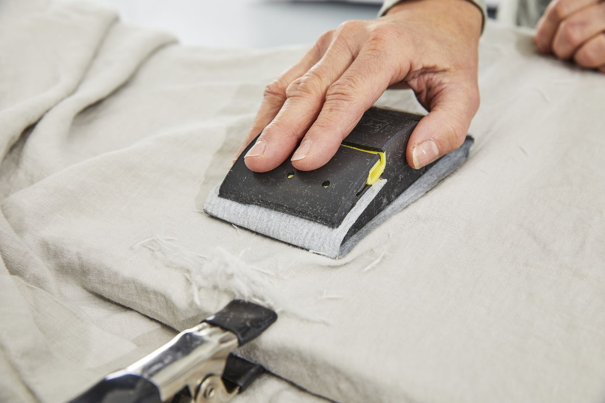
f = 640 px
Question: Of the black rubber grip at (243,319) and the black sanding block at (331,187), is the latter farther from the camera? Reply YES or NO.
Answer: YES

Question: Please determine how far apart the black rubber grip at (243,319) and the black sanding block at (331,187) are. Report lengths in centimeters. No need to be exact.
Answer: 8 centimeters

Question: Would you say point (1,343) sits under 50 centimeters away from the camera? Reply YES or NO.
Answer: YES

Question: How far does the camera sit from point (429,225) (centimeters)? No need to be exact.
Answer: 30 centimeters

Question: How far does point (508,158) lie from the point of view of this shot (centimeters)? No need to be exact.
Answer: 35 centimeters

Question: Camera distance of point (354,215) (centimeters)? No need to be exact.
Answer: 30 centimeters

